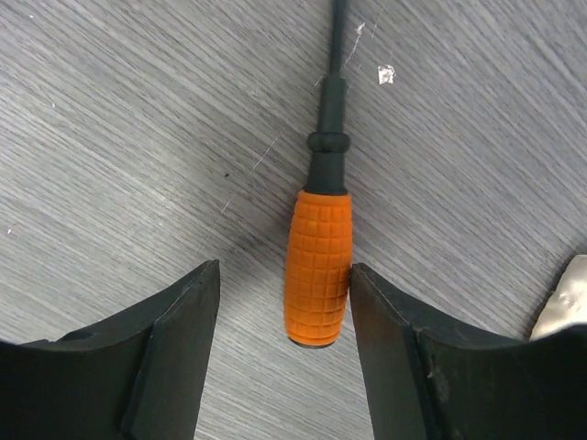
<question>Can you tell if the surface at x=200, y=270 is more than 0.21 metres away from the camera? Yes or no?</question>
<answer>no</answer>
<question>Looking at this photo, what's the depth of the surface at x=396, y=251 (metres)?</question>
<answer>0.165 metres</answer>
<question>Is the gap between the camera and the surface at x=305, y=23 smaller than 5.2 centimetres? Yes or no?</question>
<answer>no</answer>
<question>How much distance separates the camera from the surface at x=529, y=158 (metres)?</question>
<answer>0.155 metres</answer>
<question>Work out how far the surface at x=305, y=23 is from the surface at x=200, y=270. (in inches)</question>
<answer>3.8 inches</answer>
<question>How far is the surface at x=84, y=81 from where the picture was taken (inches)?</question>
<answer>5.1 inches</answer>
